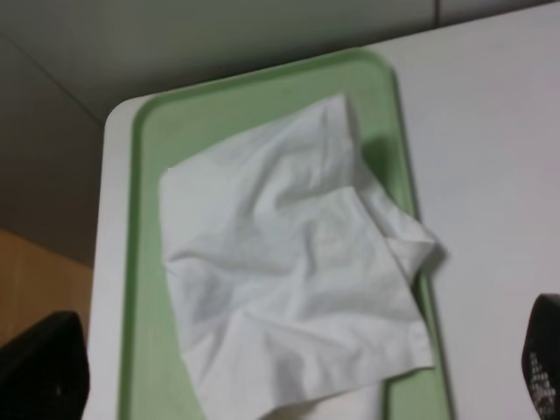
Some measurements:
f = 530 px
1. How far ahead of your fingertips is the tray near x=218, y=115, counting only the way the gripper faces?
Looks like 16.8 inches.
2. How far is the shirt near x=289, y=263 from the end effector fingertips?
11.1 inches.
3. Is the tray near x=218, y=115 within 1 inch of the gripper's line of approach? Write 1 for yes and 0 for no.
0
